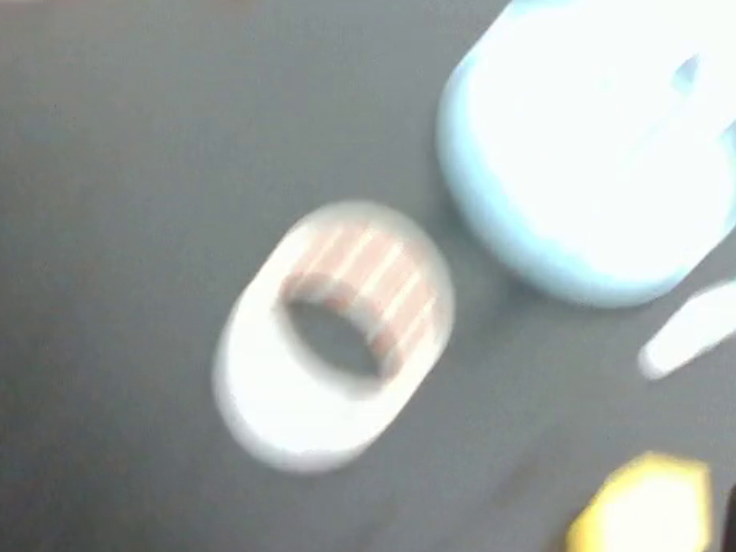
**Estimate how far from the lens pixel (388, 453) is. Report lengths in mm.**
482

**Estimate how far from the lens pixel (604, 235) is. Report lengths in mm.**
594

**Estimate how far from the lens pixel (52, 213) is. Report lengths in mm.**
479

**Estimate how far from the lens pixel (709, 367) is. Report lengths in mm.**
585

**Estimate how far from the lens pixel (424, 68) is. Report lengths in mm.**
609

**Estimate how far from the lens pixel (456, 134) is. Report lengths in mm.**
589

